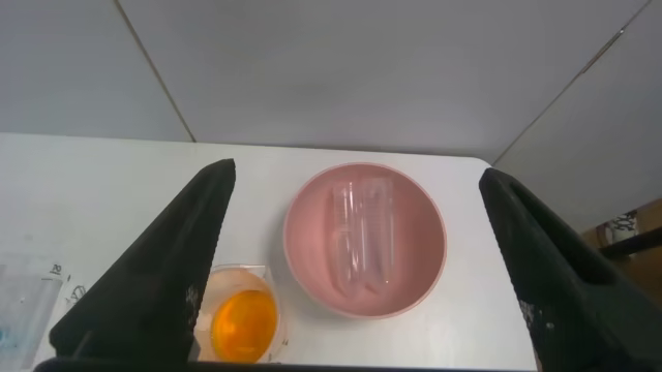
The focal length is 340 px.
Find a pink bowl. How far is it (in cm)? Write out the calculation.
Pixel: (434, 257)
Endpoints: (283, 240), (445, 240)
Size in the image = 445 − 283 = 162 px
Actual size ≈ 14.6 cm
Depth = focal length × actual size / size in the image = 340 × 14.6 / 162 = 30.6 cm
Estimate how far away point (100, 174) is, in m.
0.401
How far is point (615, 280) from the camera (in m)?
0.077
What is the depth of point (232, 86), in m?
0.332
